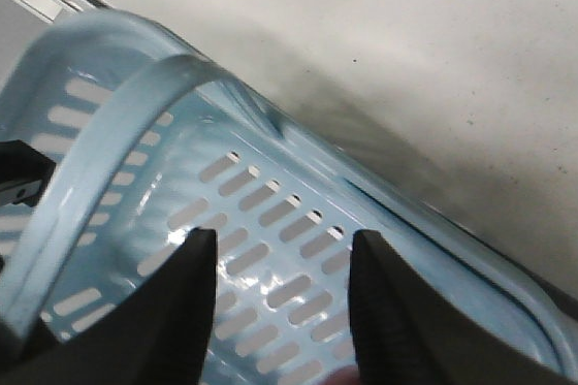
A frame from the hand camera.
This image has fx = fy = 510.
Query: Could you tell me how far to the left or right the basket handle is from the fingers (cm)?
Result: I need to move sideways to line up with the basket handle, and the move is 5 centimetres to the left.
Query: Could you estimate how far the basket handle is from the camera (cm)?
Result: The z-distance from the camera to the basket handle is 10 centimetres.
